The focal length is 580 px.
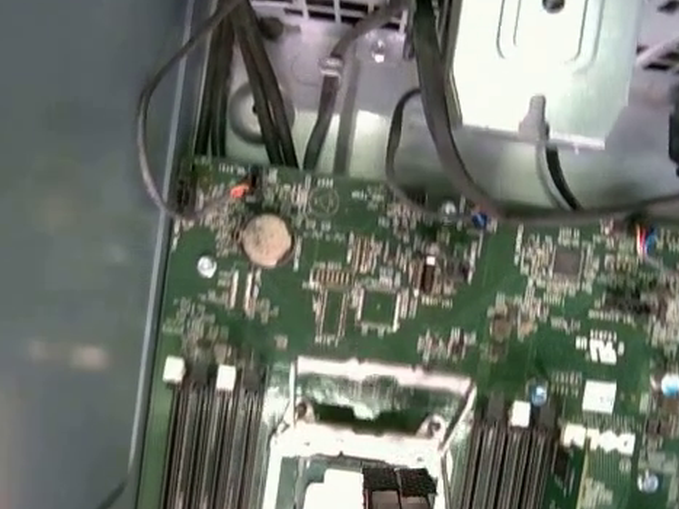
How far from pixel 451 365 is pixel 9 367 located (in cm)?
15.9

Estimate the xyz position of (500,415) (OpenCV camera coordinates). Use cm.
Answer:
(6.4, 6.3, 22.3)

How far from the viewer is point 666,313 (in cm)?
23.1

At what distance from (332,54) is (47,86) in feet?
0.437

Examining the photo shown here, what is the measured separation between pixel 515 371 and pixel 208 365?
12.4 cm

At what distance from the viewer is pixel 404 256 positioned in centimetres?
23.5

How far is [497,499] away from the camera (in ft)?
0.763

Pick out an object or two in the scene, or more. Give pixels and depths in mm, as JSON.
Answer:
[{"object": "cpu cover", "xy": [377, 380], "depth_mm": 236}, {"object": "green motherboard", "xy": [377, 287], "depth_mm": 235}]

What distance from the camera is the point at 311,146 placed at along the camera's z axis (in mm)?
246

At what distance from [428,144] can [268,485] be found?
15.8cm

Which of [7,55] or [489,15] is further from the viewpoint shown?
[489,15]

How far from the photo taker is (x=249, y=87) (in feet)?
0.822

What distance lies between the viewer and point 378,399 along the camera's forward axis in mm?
236

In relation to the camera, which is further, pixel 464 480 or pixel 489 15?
pixel 464 480

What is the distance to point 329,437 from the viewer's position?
0.232 m

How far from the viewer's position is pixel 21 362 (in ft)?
0.477

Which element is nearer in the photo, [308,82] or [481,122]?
[481,122]

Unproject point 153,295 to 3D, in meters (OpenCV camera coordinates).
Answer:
(-0.074, 0.017, 0.232)
